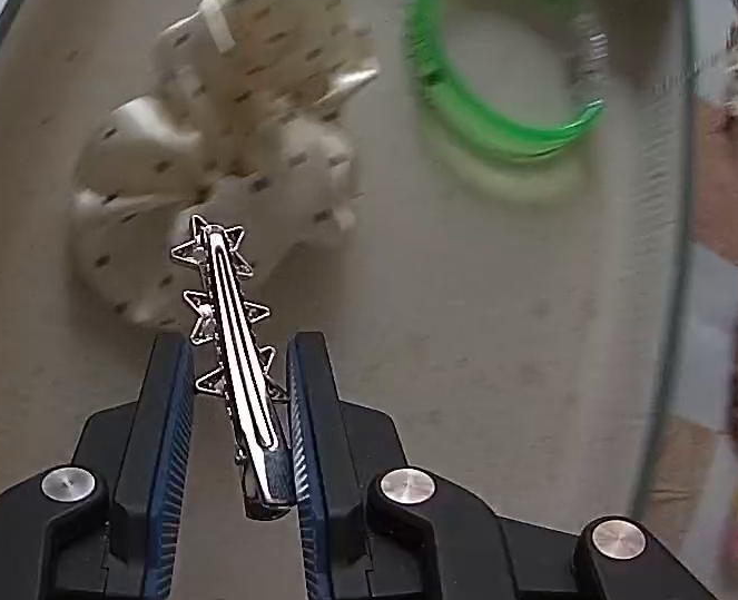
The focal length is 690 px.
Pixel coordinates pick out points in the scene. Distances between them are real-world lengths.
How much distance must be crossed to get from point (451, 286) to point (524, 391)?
0.138 ft

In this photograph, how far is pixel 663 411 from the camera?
196 millimetres

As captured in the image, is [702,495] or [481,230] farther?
[702,495]

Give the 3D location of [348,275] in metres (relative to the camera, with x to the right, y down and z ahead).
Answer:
(-0.006, -0.007, 0.202)

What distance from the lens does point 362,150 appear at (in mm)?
207

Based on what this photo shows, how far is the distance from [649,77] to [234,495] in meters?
0.207

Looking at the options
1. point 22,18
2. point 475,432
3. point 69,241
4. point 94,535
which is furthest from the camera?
point 475,432

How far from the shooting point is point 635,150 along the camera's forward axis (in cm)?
24.1

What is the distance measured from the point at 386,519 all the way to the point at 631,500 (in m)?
0.136

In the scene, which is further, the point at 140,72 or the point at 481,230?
the point at 481,230

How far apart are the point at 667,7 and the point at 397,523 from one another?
0.758 feet

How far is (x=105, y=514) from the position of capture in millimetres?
82

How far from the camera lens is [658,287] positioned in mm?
211

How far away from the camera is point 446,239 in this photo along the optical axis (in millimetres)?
212

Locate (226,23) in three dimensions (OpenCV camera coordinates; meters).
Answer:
(-0.034, -0.067, 0.156)

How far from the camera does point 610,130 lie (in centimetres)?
23.9

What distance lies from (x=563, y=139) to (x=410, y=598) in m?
0.174

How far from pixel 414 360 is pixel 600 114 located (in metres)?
0.115

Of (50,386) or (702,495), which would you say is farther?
(702,495)

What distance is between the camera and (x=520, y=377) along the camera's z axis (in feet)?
0.709

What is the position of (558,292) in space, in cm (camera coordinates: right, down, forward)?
(6.3, -0.1, 22.4)

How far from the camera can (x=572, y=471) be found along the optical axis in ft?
0.721

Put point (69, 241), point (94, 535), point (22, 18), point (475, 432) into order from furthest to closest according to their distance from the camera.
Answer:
point (475, 432) → point (69, 241) → point (22, 18) → point (94, 535)
